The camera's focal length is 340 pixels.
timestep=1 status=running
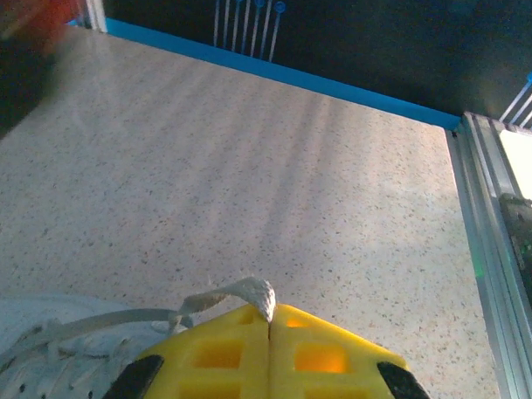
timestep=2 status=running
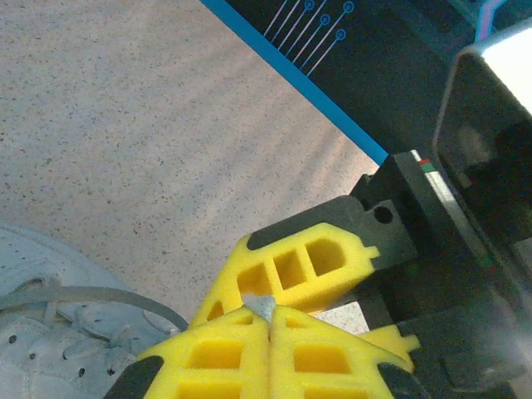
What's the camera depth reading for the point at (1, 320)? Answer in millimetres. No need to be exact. 167
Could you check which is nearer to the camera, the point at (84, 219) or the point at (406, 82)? point at (84, 219)
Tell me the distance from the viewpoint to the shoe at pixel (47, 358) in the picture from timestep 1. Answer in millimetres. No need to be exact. 176
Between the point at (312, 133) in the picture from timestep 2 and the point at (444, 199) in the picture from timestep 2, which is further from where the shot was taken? point at (312, 133) in the picture from timestep 2
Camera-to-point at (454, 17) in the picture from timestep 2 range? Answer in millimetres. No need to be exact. 500
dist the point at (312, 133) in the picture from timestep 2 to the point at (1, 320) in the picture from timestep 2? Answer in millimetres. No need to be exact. 458
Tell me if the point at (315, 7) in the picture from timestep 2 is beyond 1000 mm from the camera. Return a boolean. false
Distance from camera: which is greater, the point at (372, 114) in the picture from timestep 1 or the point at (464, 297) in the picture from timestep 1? point at (372, 114) in the picture from timestep 1
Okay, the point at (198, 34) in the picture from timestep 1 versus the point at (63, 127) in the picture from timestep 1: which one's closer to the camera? point at (63, 127) in the picture from timestep 1
